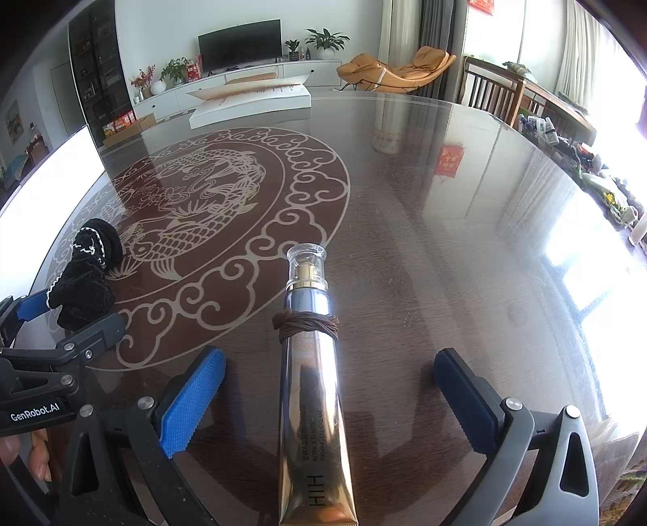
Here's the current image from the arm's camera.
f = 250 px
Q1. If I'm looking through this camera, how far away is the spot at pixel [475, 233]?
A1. Approx. 6.5in.

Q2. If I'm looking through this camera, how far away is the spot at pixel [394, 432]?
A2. Approx. 3.6in.

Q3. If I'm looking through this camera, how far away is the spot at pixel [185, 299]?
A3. Approx. 5.2in.

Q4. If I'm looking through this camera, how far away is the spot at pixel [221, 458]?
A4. Approx. 3.2in.

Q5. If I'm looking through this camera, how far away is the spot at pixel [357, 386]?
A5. Approx. 4.2in.

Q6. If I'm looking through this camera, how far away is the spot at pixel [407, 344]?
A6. Approx. 4.6in.

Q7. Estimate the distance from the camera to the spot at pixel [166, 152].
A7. Approx. 10.4in.

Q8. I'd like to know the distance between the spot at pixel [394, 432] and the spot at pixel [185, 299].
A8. Approx. 5.2in.

